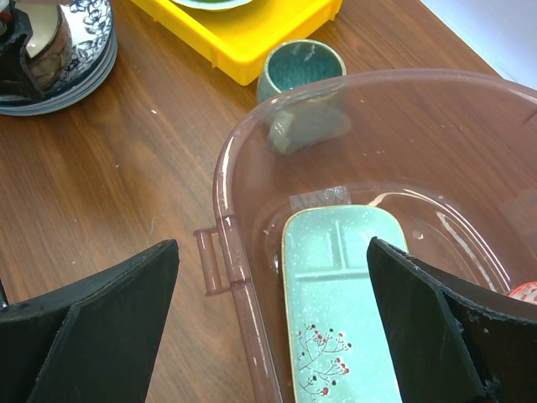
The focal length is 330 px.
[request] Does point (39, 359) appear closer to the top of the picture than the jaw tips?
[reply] Nope
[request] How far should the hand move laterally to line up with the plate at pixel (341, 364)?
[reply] 6.7 centimeters to the right
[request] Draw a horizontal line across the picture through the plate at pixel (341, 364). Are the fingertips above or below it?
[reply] Above
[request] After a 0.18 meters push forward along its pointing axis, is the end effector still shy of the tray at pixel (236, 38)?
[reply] Yep
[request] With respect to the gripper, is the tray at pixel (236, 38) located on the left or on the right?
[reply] Left
